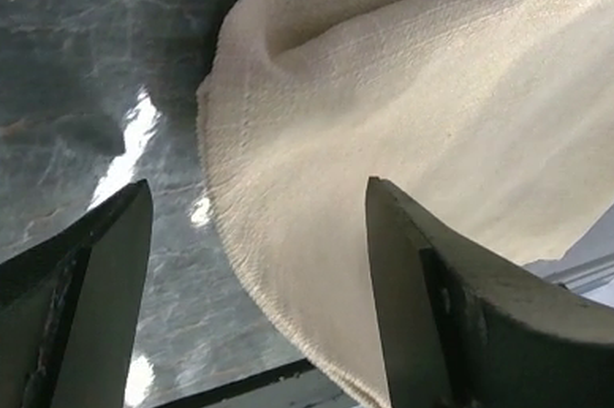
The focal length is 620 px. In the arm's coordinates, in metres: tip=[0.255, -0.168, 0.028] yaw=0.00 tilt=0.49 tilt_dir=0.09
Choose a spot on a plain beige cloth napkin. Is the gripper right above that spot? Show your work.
Plain beige cloth napkin: at (505, 75)
Where the gripper would land: (217, 134)
Gap right in the image ≈ 0.095 m
Gap up in the image ≈ -0.015 m (measured in the arm's xy plane; from this camera angle, the point appears above the landing spot)
Image right, in the arm's axes = (cos(yaw), sin(yaw)) = (cos(0.00), sin(0.00)) = (1.000, 0.000)
Image up, in the arm's axes = (-sin(yaw), cos(yaw)) = (0.000, 1.000)
Move = gap right × image right + gap up × image up = 0.095 × (1.000, 0.000) + (-0.015) × (0.000, 1.000) = (0.095, -0.015) m
New position = tip + move = (0.255, -0.168) + (0.095, -0.015) = (0.350, -0.183) m
Distance to move = √(0.095² + (-0.015)²) = 0.096 m
Lined up (within 0.02 m)? 0.096 ≥ 0.02, so no
